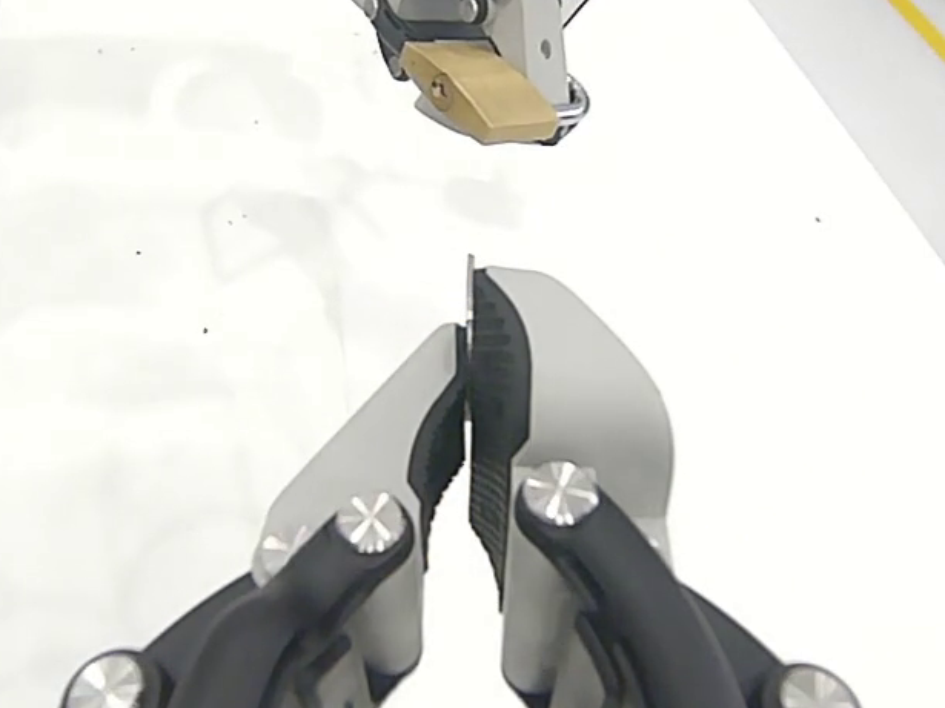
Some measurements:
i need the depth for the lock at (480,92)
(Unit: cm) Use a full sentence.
From the lens, the lock at (480,92) is about 22.5 centimeters away.

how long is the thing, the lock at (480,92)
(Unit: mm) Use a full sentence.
The estimate for the length of the lock at (480,92) is 54 millimeters.

